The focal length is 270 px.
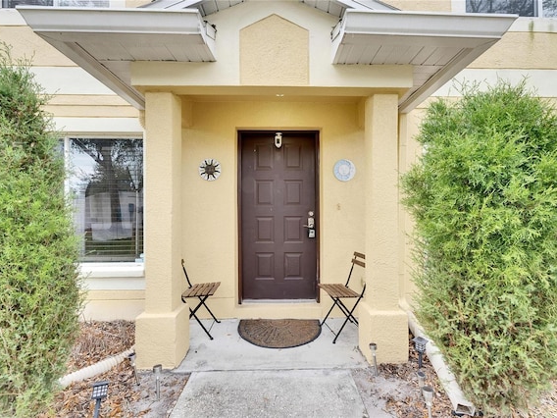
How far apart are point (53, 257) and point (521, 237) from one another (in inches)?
115

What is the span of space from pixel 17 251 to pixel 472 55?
3696 millimetres

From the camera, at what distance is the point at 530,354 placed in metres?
1.64

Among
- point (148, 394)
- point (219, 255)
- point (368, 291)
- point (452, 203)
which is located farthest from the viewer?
point (219, 255)

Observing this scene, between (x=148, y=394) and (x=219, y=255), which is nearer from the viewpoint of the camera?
(x=148, y=394)

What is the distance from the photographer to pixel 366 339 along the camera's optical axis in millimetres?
2698

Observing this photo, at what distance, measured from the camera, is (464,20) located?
2.11 metres

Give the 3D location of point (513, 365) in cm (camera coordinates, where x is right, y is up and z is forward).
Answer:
(146, -97, 167)

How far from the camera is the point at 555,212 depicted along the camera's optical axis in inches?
60.6

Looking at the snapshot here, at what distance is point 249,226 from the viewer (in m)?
3.81

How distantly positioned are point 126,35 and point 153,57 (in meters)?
0.29

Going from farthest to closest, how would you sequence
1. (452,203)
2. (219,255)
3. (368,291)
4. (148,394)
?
(219,255)
(368,291)
(148,394)
(452,203)

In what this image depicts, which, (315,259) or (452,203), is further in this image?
(315,259)

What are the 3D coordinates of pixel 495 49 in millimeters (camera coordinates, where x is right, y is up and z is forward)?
(3087, 2260, 3831)

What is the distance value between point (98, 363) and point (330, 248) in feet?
9.09

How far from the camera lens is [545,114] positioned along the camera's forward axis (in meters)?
1.71

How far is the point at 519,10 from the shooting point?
13.0 ft

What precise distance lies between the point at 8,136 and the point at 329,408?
116 inches

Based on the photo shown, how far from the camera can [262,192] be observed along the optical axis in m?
3.81

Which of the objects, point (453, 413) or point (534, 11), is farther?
point (534, 11)

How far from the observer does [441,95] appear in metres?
3.82

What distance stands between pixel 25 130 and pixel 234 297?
8.85 feet

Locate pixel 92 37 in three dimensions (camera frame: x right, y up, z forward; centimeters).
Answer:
(-145, 134, 218)
